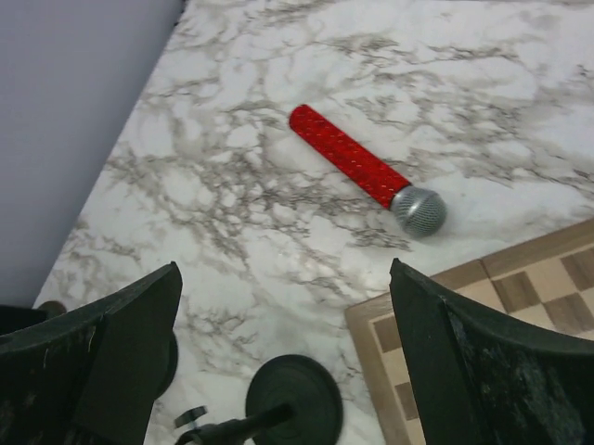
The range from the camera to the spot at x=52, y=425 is 0.075 metres.
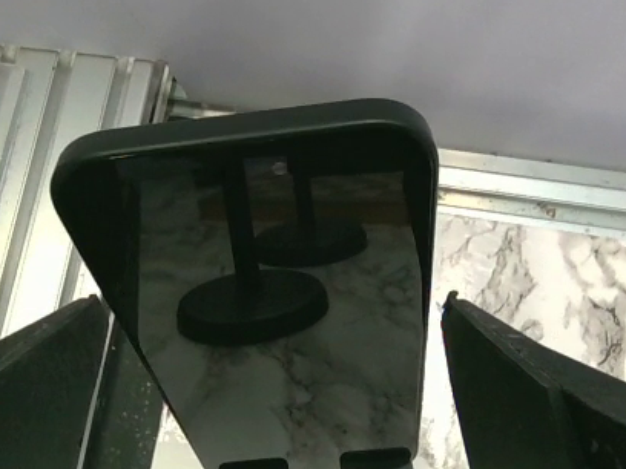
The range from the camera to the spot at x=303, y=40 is 0.234 metres.
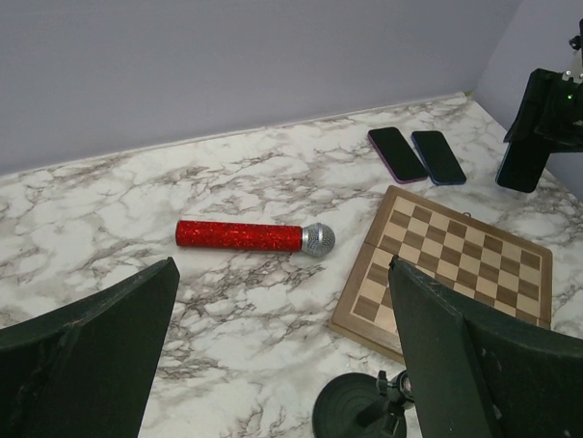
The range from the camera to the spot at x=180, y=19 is 0.552 metres.
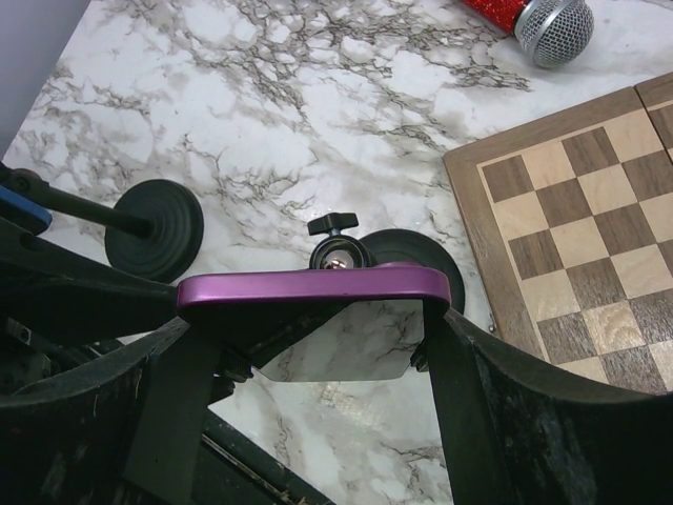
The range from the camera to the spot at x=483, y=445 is 0.083 metres.
